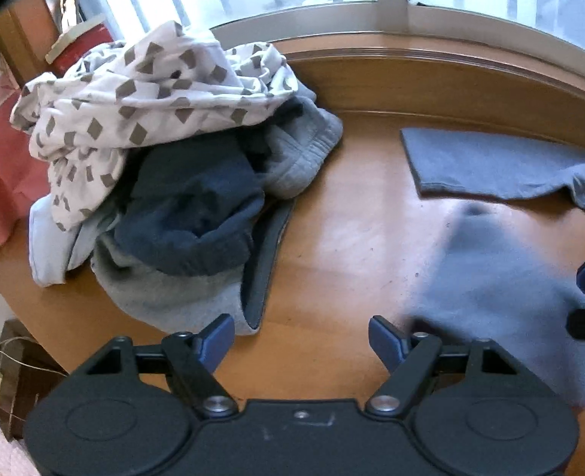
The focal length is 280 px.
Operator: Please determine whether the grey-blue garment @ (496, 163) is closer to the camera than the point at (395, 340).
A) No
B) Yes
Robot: A) No
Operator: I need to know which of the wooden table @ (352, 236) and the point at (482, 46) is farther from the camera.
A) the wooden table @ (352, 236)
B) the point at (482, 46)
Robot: B) the point at (482, 46)
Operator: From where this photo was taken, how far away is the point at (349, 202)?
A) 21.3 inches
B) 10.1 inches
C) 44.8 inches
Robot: B) 10.1 inches
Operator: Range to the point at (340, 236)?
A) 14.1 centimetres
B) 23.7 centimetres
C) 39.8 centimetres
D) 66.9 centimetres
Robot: B) 23.7 centimetres
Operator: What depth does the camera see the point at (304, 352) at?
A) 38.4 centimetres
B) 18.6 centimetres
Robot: B) 18.6 centimetres
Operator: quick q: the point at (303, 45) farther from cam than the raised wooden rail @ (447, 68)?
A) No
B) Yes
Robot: B) Yes
